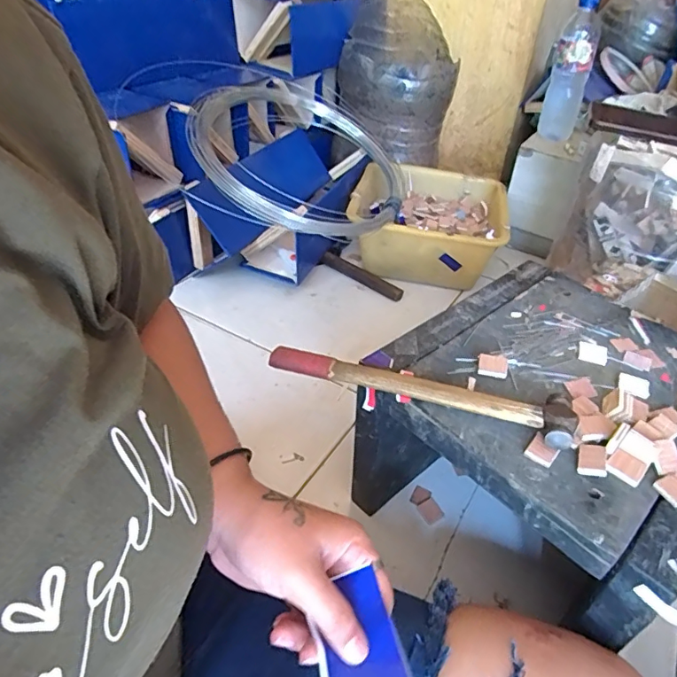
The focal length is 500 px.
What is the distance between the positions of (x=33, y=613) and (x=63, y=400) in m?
0.060

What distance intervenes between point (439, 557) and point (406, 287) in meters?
0.489

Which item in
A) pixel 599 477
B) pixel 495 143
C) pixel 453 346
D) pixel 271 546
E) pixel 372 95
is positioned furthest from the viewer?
pixel 495 143

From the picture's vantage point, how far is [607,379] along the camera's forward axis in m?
0.413

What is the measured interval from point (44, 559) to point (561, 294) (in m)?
0.502

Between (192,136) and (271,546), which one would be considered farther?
(192,136)

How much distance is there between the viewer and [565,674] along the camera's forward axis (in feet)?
0.930

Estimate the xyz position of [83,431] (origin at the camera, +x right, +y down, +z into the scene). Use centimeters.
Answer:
(-7.8, 2.9, 16.3)

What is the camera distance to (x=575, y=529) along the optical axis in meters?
0.308

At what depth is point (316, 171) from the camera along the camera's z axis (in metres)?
1.026

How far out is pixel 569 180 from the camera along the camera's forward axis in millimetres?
861

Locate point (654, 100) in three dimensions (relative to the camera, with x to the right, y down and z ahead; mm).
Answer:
(628, -470, 945)

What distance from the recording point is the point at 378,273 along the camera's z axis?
2.957ft

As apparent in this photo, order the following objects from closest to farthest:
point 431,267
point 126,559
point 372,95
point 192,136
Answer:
point 126,559 → point 192,136 → point 431,267 → point 372,95

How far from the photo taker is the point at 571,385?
40.4 centimetres

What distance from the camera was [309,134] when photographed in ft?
3.513

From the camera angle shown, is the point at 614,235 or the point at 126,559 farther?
the point at 614,235

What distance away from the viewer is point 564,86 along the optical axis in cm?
86.3

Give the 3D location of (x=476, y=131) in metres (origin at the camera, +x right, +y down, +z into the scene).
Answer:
(0.330, -0.485, 1.165)

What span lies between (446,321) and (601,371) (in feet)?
0.484

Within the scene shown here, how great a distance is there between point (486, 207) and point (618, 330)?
0.513 metres

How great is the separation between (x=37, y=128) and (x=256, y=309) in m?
0.626

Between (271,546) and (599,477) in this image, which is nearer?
(271,546)
